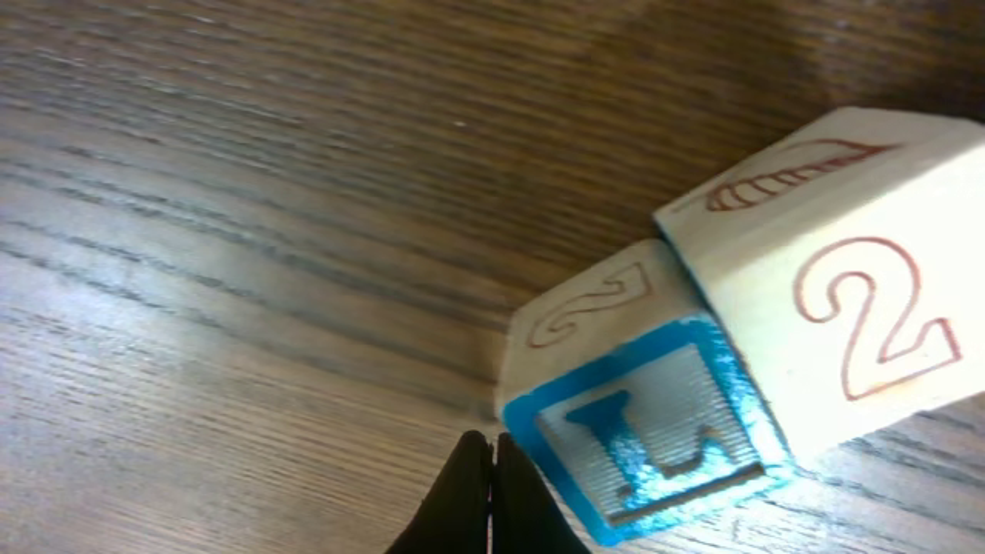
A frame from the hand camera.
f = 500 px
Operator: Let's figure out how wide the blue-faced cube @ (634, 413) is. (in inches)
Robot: ~1.3 in
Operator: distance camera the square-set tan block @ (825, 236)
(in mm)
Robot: ~61 mm
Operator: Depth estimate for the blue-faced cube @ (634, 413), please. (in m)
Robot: ~0.071 m
